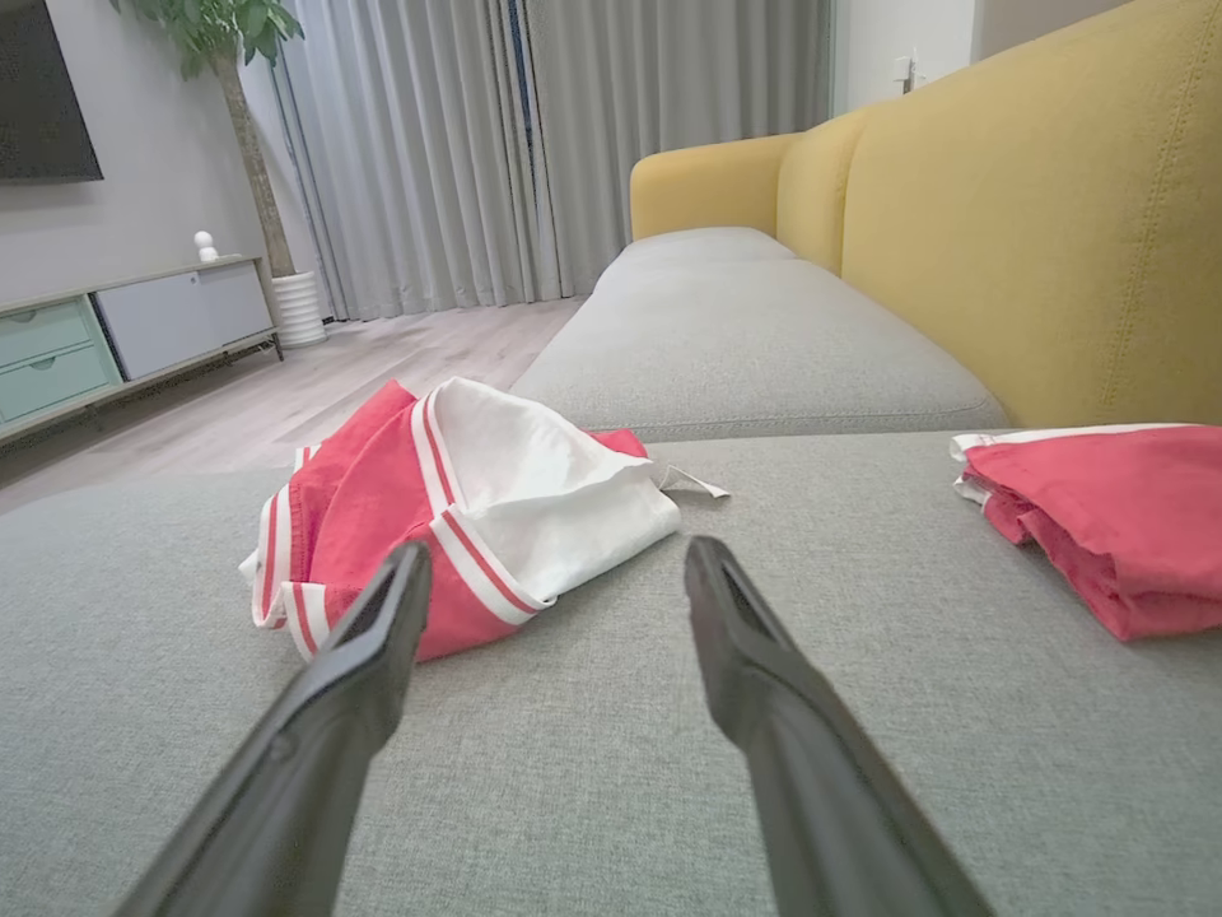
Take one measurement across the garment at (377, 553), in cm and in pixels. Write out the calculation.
Real size ≈ 17.5 cm
Endpoints: (262, 626), (576, 429)
Size in the image = √((576 - 262)² + (626 - 429)²) = 371 px
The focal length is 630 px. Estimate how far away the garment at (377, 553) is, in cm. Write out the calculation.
Depth = focal length · real size / size in the image = 630 · 17.5 / 371 = 29.7 cm
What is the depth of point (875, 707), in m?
0.224
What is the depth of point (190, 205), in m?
2.974
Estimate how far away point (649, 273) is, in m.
1.450
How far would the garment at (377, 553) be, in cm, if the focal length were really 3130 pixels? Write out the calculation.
Depth = focal length · real size / size in the image = 3130 · 17.5 / 371 = 147.6 cm
